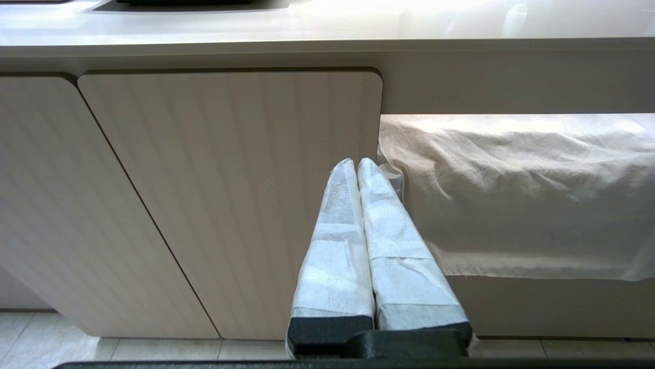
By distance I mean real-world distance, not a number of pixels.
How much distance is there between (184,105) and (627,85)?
1.944ft

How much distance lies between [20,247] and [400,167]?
859 millimetres

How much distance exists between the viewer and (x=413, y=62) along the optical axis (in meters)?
0.426

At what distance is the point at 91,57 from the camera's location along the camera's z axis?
426 mm

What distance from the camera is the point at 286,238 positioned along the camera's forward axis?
0.665 m

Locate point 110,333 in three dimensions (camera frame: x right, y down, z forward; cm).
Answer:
(-67.8, 45.3, 104.0)

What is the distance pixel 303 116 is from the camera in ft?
1.541

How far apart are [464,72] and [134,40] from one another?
1.378 ft

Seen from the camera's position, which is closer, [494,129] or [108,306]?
[494,129]

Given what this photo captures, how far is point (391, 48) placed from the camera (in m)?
0.408

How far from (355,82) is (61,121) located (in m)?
0.433

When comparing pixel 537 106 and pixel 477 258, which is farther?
pixel 477 258

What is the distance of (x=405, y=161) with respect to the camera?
72.2cm

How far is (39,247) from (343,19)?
0.802 metres

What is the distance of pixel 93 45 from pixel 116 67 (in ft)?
0.109

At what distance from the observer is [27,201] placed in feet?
2.044

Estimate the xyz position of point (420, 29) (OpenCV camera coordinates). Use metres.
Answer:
(0.118, -0.202, 0.423)

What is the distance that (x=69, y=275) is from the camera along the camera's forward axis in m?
0.811

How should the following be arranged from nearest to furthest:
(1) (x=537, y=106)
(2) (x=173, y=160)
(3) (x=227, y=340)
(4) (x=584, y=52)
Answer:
(4) (x=584, y=52) → (1) (x=537, y=106) → (2) (x=173, y=160) → (3) (x=227, y=340)

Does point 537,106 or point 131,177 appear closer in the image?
point 537,106

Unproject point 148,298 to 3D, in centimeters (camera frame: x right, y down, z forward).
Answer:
(-46.4, 28.3, 86.2)

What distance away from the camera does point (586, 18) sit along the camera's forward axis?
446 millimetres

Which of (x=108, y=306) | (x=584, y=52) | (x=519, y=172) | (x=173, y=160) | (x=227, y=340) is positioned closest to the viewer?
(x=584, y=52)
